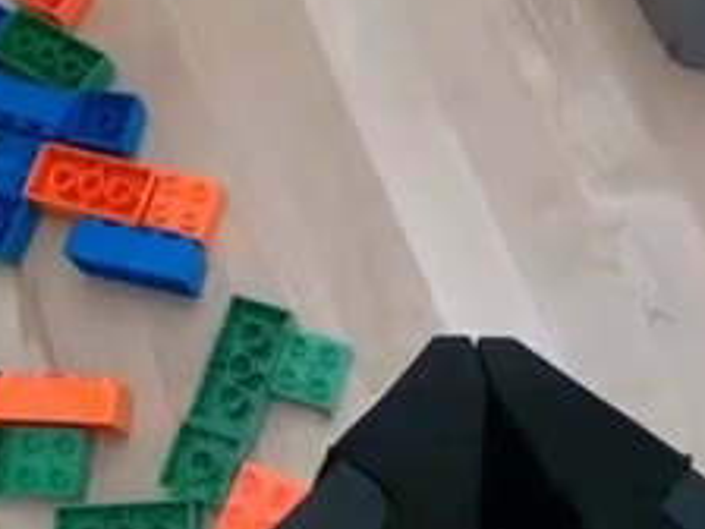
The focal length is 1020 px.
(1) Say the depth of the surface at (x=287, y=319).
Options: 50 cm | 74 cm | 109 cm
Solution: 50 cm
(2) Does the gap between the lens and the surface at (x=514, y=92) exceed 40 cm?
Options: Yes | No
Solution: Yes
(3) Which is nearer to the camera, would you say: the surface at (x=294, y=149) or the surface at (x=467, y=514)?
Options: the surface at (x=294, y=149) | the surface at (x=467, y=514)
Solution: the surface at (x=467, y=514)
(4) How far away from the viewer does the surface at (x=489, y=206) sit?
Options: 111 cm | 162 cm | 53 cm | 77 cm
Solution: 53 cm
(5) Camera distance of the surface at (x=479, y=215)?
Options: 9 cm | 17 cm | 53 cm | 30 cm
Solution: 53 cm
